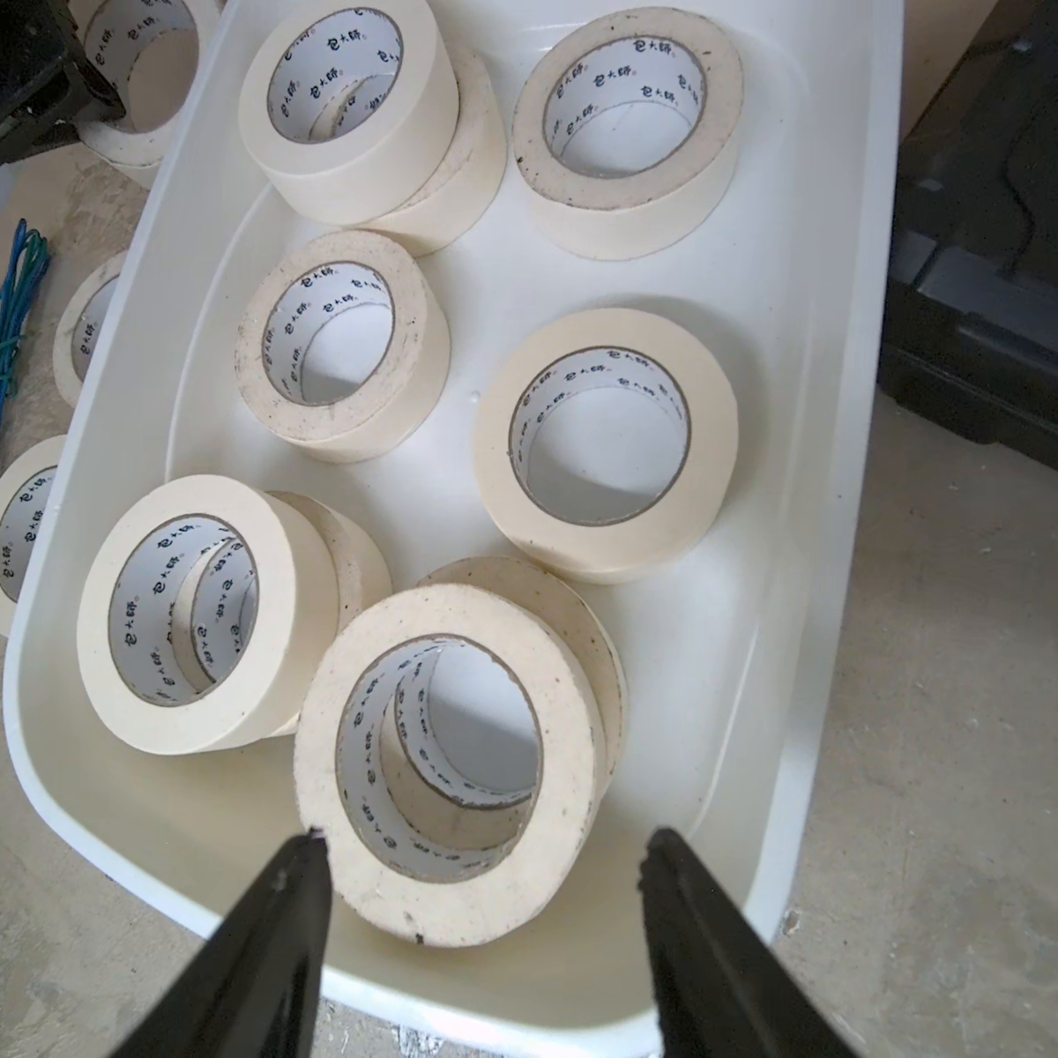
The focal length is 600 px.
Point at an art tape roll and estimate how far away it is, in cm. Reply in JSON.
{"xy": [618, 204], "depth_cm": 28.8}
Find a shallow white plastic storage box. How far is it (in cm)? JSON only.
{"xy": [724, 629], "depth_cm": 26.0}
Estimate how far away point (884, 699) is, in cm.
24.6
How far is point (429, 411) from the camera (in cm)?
33.2
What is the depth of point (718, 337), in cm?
29.7
